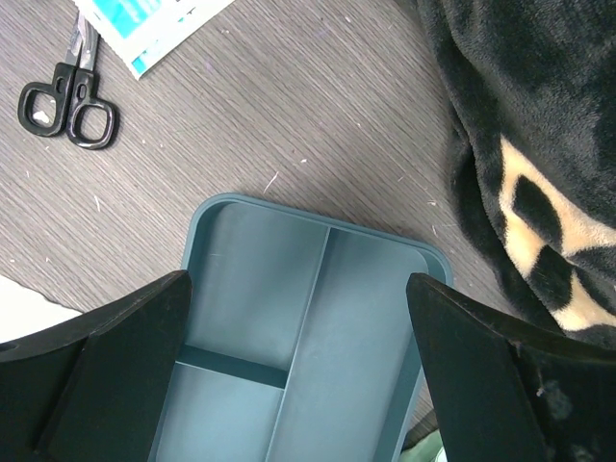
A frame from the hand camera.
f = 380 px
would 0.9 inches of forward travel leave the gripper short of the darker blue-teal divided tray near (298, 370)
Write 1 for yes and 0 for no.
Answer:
0
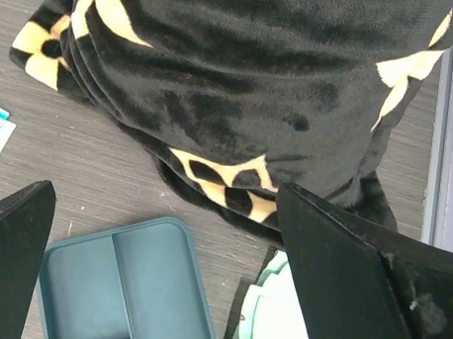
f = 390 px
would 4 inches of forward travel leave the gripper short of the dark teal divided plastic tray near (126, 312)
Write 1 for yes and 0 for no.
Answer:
0
